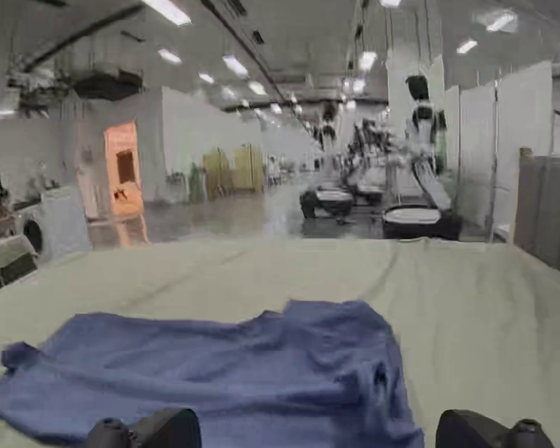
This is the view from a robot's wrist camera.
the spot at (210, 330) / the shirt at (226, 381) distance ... 0.13 m
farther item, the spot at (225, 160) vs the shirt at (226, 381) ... The spot at (225, 160)
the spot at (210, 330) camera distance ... 0.44 m
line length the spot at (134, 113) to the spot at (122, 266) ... 7.43 m
